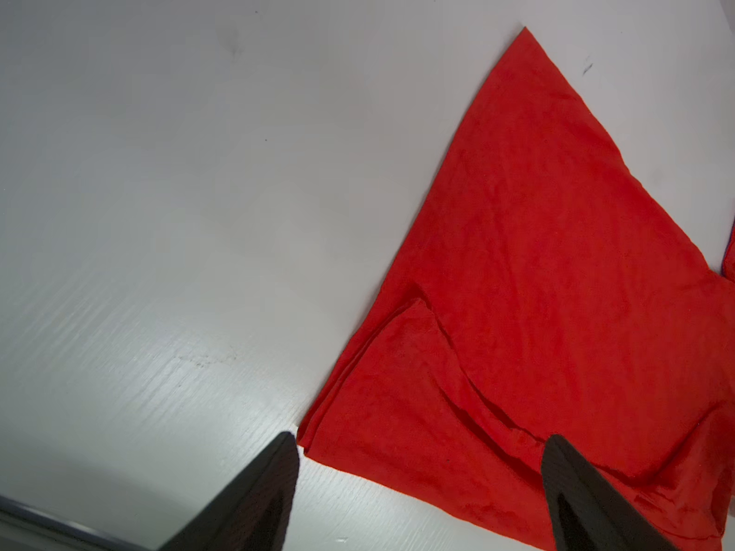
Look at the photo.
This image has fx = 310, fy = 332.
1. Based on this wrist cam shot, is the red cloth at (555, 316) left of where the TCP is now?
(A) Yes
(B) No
(B)
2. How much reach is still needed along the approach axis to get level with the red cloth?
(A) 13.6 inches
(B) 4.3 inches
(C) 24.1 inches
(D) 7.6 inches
(D)
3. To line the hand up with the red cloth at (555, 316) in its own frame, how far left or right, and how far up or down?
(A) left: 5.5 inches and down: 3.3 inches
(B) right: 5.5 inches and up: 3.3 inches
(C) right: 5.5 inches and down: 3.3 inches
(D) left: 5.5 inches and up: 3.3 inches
(C)
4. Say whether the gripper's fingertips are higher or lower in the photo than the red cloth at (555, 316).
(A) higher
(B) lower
(B)
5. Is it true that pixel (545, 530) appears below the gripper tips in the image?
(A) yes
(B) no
(A)
